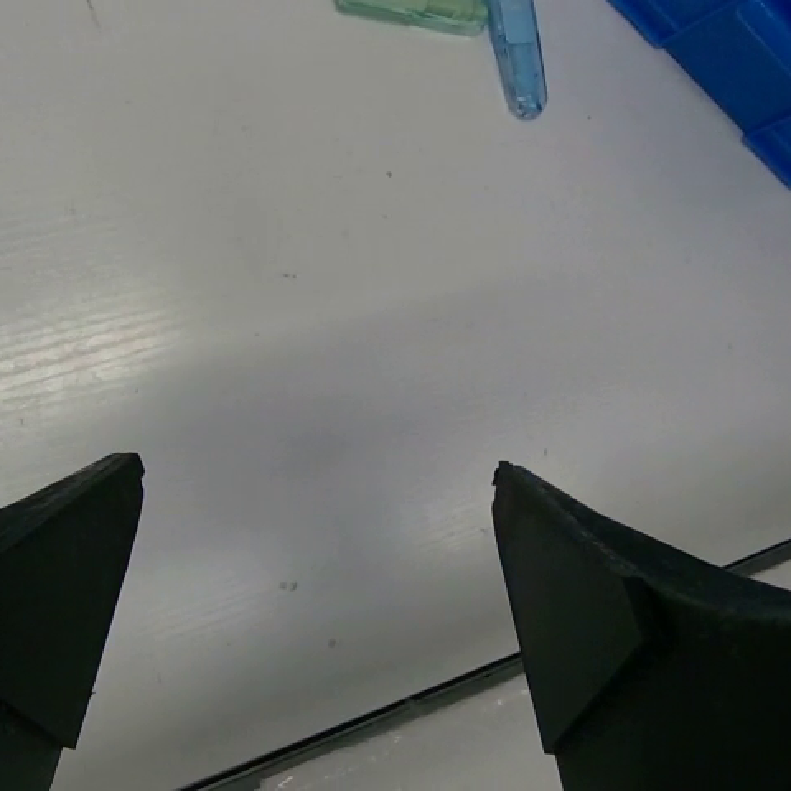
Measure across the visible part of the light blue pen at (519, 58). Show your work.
Actual size ≈ 2.4 cm
Opposite edges: (496, 62), (540, 55)
Size in the image = √((540 - 496)² + (62 - 55)²) = 45 px
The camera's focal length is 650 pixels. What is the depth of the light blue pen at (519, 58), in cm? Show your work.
Depth = focal length · actual size / size in the image = 650 · 2.4 / 45 = 34.7 cm
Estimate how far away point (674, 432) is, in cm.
39.7
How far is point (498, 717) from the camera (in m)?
0.359
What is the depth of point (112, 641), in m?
0.314
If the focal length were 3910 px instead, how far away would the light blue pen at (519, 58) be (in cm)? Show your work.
Depth = focal length · actual size / size in the image = 3910 · 2.4 / 45 = 208.5 cm
